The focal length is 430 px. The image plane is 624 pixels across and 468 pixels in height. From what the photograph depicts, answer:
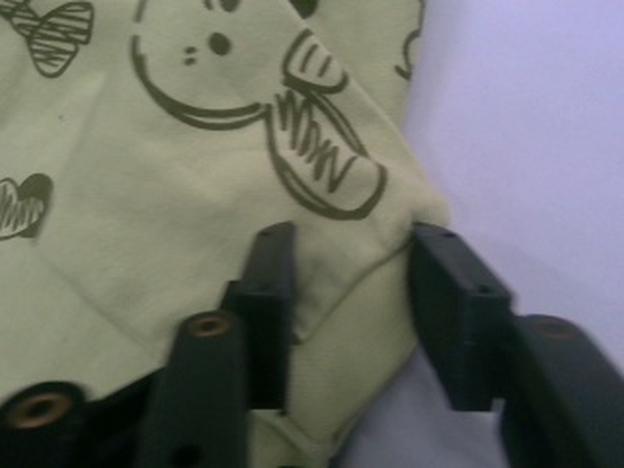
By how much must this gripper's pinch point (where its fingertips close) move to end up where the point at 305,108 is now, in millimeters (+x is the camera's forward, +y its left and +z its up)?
(6, 12, 41)

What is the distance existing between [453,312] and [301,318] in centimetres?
3.5

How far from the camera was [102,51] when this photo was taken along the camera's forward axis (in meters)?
0.158

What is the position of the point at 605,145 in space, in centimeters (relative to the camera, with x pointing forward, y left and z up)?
(12.1, -8.5, 2.6)

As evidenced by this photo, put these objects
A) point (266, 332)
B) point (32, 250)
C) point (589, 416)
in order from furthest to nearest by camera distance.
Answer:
1. point (32, 250)
2. point (266, 332)
3. point (589, 416)

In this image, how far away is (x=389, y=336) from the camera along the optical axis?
0.300 feet

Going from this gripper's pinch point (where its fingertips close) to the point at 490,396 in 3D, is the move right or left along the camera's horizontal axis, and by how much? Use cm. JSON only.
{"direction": "right", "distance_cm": 2.1}

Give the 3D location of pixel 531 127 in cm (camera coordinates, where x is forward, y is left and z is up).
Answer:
(12.9, -6.7, 3.3)

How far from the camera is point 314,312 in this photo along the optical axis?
3.71 inches

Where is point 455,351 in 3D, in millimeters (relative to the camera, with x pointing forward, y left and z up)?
(72, -25, -20)

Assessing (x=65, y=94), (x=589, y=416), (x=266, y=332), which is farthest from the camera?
(x=65, y=94)

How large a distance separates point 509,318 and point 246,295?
4.4cm

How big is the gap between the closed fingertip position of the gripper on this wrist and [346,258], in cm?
1.6

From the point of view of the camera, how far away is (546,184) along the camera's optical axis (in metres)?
0.122

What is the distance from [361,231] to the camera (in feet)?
0.321

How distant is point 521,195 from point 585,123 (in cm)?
3.0

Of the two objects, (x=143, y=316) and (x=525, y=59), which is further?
(x=525, y=59)

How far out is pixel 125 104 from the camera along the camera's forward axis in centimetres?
13.2

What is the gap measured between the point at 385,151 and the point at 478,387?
6.2 cm

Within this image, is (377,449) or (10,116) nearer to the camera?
(377,449)

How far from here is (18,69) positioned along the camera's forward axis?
0.533ft

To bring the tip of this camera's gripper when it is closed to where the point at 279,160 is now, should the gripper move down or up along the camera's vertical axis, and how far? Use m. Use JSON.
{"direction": "up", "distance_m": 0.026}

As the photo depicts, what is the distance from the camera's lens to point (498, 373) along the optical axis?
0.234ft

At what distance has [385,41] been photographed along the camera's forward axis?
0.134 meters

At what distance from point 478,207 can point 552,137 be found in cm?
3.1

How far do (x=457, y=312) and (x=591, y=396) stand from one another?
22mm

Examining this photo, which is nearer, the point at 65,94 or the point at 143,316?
the point at 143,316
